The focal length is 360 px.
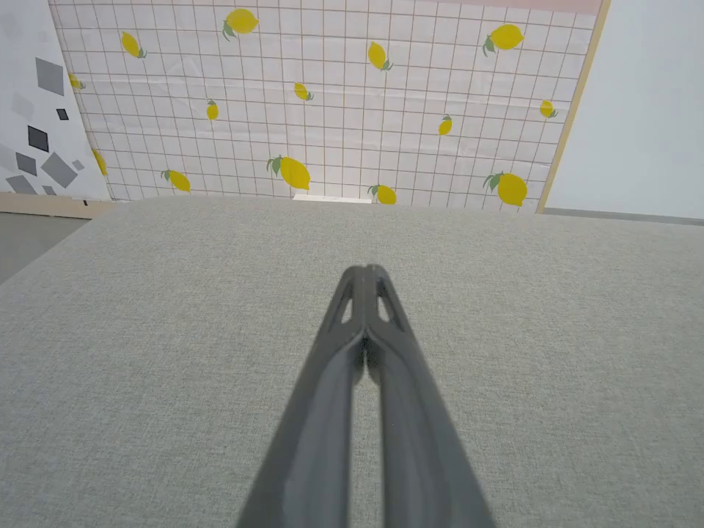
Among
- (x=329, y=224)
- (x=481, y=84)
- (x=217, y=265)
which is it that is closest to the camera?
(x=217, y=265)

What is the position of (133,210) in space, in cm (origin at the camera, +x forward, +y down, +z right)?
(45.5, -6.9, -28.3)

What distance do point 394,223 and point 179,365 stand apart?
272 millimetres

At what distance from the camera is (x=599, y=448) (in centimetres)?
20.5

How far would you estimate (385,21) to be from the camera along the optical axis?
2.480ft

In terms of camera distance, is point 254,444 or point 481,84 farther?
point 481,84

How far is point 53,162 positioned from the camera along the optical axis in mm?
1015

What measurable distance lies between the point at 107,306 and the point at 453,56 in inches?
32.63

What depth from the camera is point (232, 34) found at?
0.790m

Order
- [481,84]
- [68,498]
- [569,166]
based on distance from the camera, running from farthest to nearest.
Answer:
[569,166] > [481,84] > [68,498]

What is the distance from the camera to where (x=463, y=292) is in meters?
0.311

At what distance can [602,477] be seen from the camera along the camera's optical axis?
194 mm

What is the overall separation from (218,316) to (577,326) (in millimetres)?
284

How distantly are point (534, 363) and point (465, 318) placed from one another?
5.8cm

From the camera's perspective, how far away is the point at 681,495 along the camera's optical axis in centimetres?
18.7

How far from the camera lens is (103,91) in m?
0.883

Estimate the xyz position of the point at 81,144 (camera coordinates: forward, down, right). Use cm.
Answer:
(97.3, -33.7, -76.7)

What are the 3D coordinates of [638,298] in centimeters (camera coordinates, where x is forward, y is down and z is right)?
(31.3, 3.1, 25.7)

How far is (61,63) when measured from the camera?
843 mm

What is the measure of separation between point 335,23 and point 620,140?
2.911 feet

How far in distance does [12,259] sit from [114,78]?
0.580 m

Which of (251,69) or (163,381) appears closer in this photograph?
(163,381)

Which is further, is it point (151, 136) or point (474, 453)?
point (151, 136)
